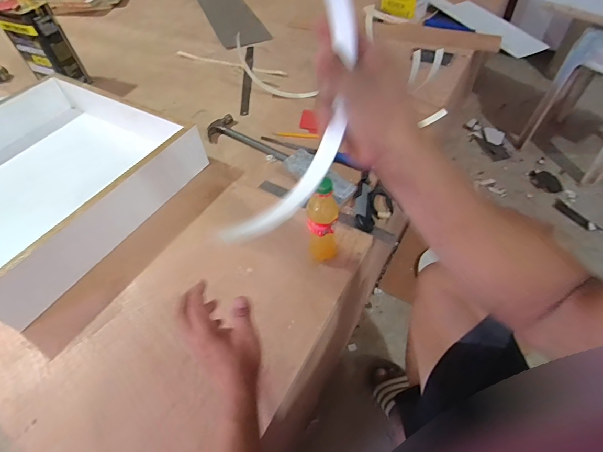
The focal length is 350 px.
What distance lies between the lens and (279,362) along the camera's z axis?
0.554 meters

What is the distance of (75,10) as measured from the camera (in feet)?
4.529

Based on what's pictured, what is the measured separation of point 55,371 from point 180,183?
1.363ft

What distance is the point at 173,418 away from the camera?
0.513 metres

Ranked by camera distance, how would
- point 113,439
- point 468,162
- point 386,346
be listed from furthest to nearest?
point 468,162, point 386,346, point 113,439

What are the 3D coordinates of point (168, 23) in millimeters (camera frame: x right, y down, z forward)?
(-495, -756, 1292)

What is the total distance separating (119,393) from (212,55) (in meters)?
1.057

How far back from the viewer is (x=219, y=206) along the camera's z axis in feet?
2.455

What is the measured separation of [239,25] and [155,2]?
34.6cm

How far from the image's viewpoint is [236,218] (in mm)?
725

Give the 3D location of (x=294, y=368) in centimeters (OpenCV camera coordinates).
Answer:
(-1.1, 22.5, 54.5)

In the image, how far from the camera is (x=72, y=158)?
896 millimetres

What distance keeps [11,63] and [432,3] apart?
146.8cm

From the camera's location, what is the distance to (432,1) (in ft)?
3.954

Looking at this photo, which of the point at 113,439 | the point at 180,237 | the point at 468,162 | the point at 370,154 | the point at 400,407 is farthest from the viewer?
the point at 468,162

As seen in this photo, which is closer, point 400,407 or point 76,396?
point 76,396

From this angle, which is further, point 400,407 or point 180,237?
point 180,237

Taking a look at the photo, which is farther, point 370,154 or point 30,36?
point 30,36

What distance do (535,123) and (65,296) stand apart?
59.00 inches

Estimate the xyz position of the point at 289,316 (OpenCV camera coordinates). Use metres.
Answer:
(-0.021, 0.156, 0.596)

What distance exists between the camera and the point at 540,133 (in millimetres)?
1283

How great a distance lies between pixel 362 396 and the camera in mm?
857

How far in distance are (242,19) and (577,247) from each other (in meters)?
1.447
